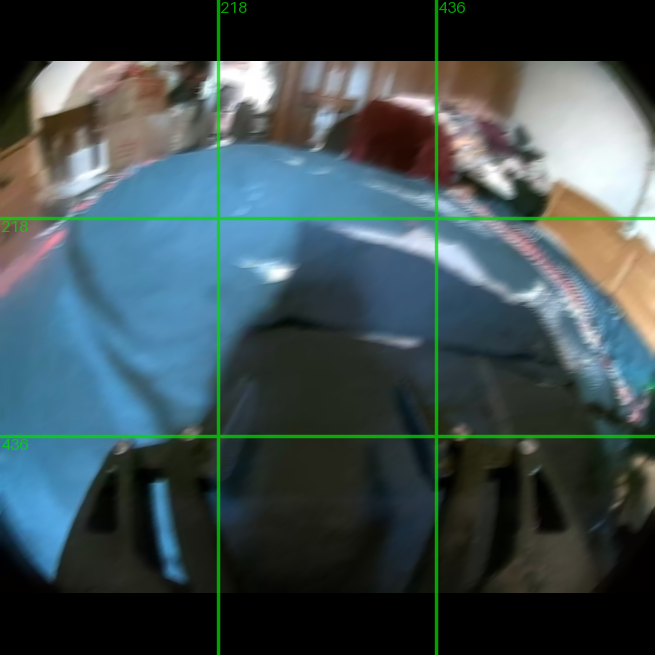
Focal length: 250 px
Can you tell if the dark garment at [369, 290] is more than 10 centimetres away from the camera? Yes
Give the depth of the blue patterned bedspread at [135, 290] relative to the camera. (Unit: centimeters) 19.1 centimetres
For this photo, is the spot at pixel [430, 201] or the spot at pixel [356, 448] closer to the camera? The spot at pixel [356, 448]
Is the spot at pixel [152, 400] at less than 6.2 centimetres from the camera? No
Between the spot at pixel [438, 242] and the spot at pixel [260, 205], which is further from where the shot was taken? The spot at pixel [438, 242]
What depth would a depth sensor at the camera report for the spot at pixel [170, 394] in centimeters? 14.4 centimetres
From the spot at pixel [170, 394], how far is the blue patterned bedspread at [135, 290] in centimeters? 11.8 centimetres
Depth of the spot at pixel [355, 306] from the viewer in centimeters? 25.6 centimetres
